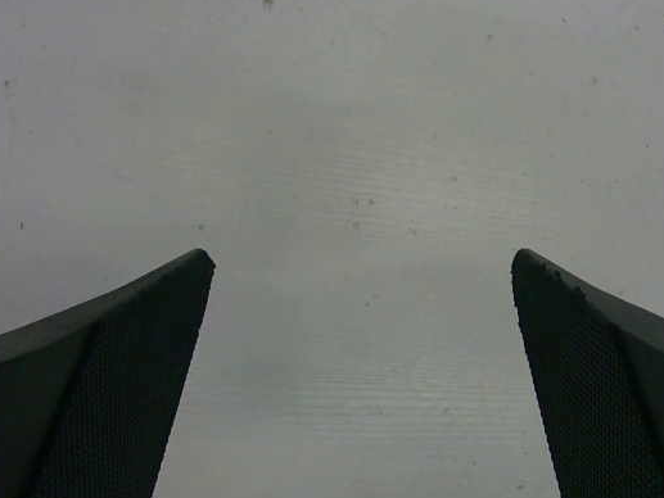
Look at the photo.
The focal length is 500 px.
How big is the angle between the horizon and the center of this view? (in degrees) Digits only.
85
